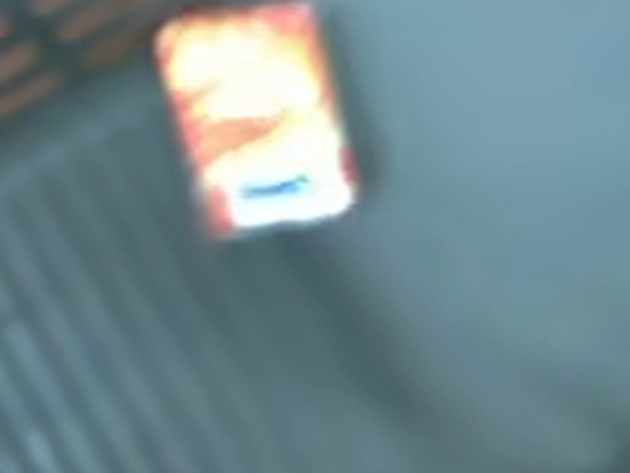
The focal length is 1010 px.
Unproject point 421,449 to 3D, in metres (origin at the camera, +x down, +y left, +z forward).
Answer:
(0.077, -0.040, 0.365)

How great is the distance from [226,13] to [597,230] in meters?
0.156

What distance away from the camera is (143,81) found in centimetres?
38.0

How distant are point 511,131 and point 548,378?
9.4 centimetres

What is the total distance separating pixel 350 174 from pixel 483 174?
0.055m

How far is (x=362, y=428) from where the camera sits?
1.207 feet

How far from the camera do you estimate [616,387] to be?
1.184ft

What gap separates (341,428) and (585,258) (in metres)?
0.110

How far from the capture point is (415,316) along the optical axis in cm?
37.0

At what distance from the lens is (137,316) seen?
0.377m

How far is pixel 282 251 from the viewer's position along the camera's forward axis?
0.376 m

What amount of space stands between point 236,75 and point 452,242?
3.87 inches

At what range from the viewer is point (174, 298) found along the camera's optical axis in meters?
0.377

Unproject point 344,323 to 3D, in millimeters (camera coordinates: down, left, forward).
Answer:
(32, -12, 372)

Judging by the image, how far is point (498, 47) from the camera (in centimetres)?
37.8

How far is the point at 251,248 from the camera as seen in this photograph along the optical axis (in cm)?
37.6

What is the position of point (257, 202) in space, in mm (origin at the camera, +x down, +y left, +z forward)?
(-12, 18, 347)
